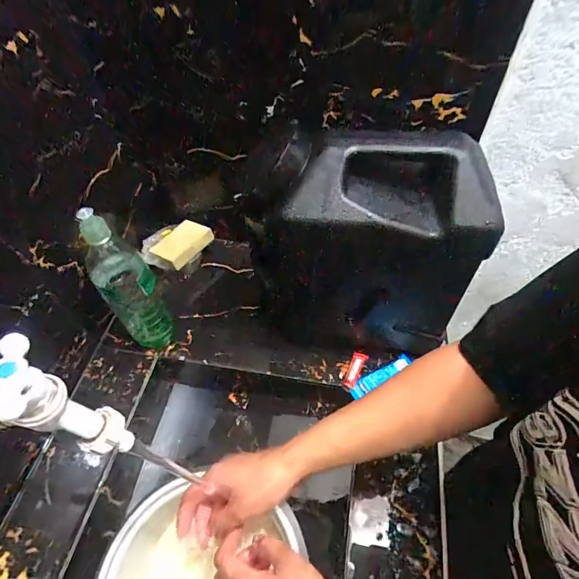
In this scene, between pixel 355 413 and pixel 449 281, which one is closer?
pixel 355 413

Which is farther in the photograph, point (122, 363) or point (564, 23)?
point (122, 363)

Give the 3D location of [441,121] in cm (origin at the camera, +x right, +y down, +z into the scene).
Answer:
(20.5, -22.7, 52.1)

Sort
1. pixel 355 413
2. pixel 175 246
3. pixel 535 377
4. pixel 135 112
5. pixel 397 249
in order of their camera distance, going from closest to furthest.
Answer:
pixel 535 377 → pixel 355 413 → pixel 397 249 → pixel 135 112 → pixel 175 246

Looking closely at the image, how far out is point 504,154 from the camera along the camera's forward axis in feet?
1.813

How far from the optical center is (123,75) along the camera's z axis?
0.536 meters

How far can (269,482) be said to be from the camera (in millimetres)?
406

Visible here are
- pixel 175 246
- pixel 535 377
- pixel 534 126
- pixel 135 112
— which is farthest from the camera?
pixel 175 246

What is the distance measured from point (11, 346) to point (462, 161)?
0.419 metres

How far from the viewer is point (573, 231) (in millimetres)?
639

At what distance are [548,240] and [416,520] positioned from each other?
501mm

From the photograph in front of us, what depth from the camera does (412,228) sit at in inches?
16.85

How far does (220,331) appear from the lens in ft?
2.244

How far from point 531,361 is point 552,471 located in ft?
0.437

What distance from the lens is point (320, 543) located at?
0.501 m

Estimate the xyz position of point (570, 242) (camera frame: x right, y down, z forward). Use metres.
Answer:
(0.478, -0.080, 0.659)

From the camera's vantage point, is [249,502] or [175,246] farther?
[175,246]

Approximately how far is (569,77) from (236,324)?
0.577 metres

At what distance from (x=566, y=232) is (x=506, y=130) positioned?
0.239m

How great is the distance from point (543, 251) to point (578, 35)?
35.9 centimetres

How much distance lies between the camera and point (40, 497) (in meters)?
0.524

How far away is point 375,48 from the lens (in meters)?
0.385

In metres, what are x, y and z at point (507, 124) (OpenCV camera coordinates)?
(0.289, -0.219, 0.512)
